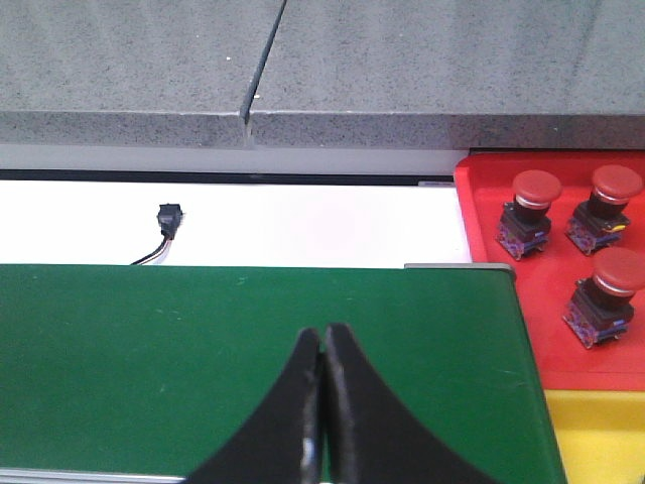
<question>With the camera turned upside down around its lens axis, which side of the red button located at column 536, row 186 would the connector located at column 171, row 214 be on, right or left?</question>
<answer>Right.</answer>
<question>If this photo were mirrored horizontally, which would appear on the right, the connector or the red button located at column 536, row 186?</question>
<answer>The connector.</answer>
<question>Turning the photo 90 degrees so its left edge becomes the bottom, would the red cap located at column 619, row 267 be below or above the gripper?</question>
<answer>Above.</answer>
